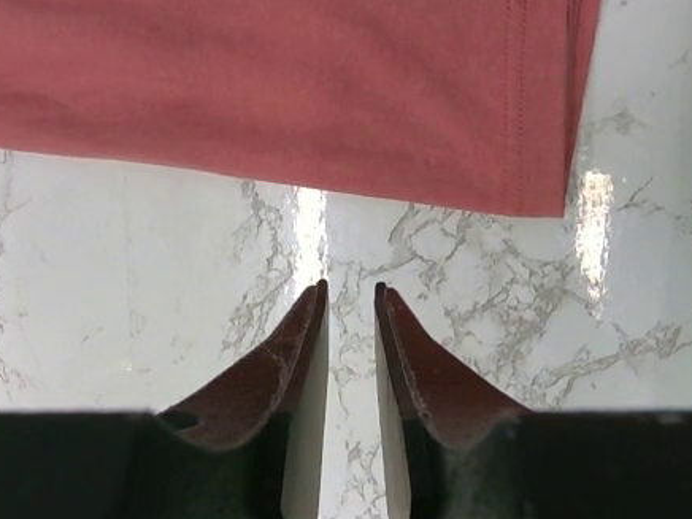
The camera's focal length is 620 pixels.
Prompt: Is the surface at x=272, y=405 set back farther from the camera than the surface at x=356, y=443?
(A) No
(B) Yes
Response: (A)

